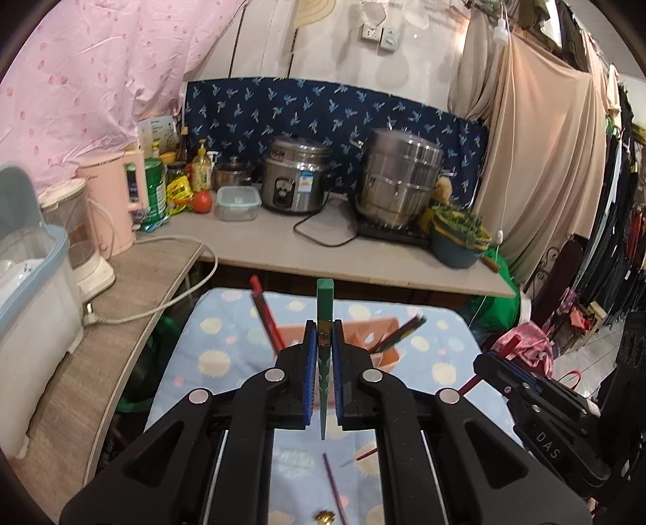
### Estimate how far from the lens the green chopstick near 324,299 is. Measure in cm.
11.0 centimeters.

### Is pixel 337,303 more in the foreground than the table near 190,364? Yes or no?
No

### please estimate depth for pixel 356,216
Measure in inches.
Estimated at 34.3 inches.

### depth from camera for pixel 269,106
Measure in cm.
The depth is 90.3 centimeters.

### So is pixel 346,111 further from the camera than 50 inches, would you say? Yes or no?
No

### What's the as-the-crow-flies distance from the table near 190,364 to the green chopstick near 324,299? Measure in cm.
About 40.0 centimeters, straight-line.

